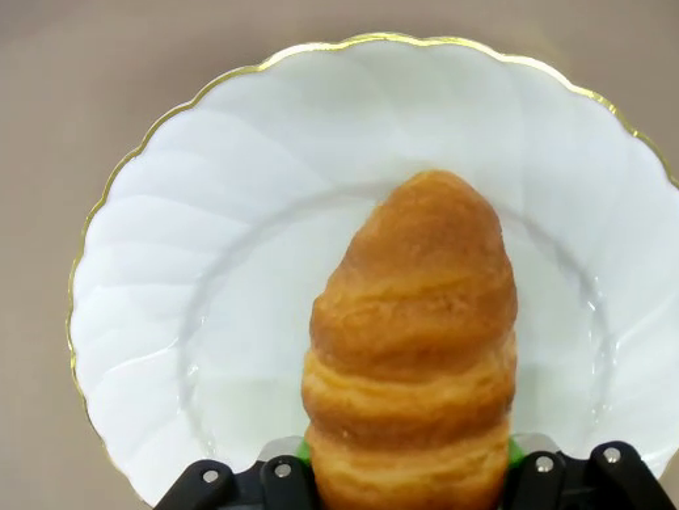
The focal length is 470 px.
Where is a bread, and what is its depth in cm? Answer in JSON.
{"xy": [410, 361], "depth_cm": 9.5}
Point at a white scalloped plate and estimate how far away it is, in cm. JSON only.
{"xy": [222, 226], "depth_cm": 11.7}
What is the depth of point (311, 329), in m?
0.108
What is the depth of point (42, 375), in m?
0.154
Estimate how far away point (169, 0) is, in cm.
10.6
